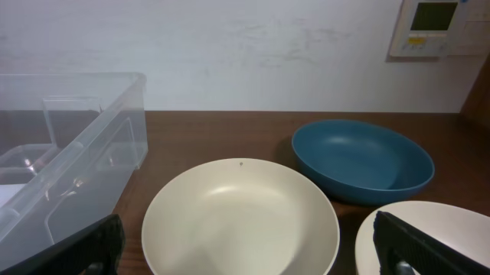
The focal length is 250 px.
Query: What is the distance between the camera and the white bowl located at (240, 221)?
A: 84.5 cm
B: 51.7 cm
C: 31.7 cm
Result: C
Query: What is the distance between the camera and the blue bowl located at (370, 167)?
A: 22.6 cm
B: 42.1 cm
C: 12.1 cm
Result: B
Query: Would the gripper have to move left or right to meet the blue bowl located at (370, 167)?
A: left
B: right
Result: B
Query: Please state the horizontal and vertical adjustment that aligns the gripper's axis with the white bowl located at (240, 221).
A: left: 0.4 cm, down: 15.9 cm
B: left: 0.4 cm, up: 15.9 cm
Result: A
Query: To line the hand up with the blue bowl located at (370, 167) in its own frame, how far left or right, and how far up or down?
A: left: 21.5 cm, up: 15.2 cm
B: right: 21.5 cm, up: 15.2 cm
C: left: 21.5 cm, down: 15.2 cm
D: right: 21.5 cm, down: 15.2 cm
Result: D
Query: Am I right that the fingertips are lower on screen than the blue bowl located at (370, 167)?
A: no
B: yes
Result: B
